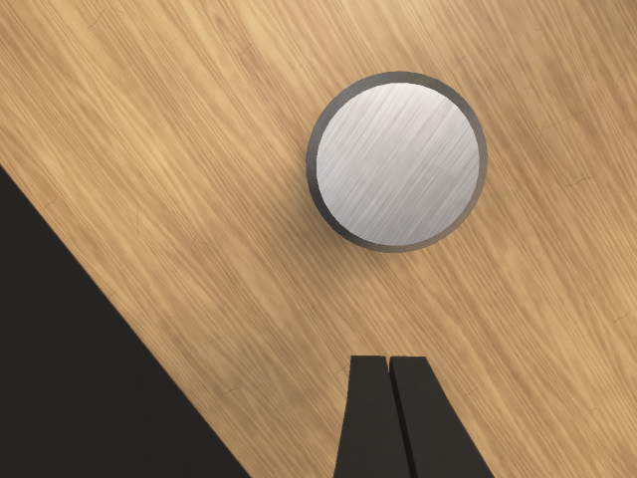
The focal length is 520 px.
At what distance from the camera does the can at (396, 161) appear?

18.6 centimetres

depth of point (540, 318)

32.8 centimetres

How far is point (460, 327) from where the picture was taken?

33.1 centimetres

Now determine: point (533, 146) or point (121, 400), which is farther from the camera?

Point (121, 400)

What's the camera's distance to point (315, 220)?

31.7 centimetres

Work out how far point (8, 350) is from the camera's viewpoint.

65.0 centimetres

